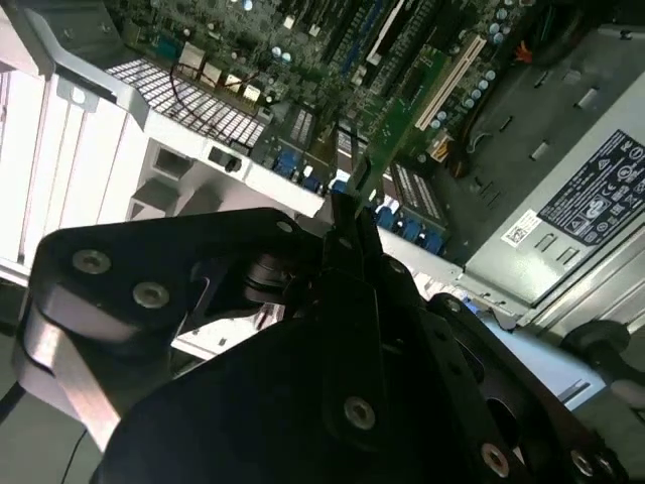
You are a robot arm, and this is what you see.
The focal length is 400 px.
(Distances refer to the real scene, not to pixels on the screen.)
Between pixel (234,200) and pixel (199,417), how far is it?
15.3 inches
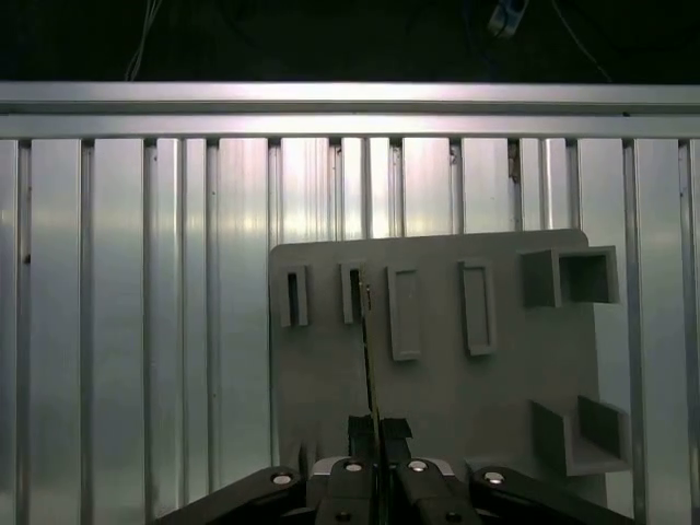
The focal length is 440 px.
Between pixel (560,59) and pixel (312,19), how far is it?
26.4 inches
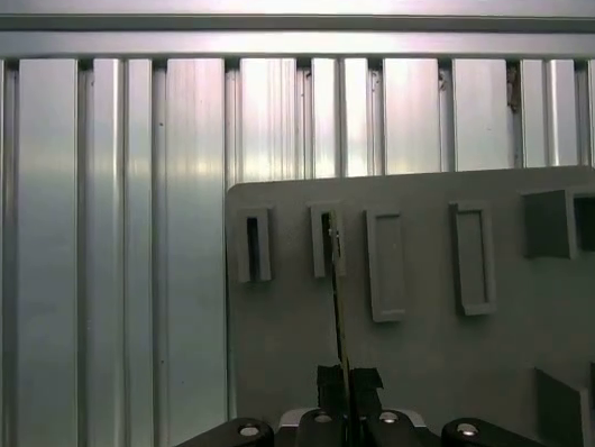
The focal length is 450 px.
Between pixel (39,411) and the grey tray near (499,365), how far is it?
9.7 inches
